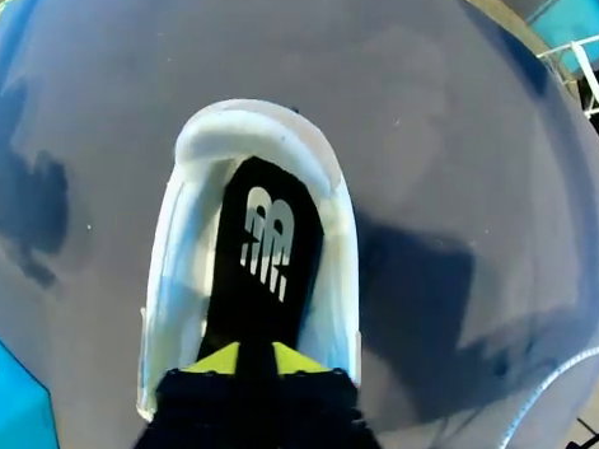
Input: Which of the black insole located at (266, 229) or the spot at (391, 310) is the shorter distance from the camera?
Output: The black insole located at (266, 229)
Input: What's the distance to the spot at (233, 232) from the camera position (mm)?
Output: 141 mm
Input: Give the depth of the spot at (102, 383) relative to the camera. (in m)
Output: 0.180 m
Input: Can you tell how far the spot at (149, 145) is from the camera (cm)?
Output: 18.2 cm
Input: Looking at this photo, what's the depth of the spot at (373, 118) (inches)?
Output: 7.4 in
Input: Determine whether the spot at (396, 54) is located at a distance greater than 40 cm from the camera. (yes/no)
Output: No
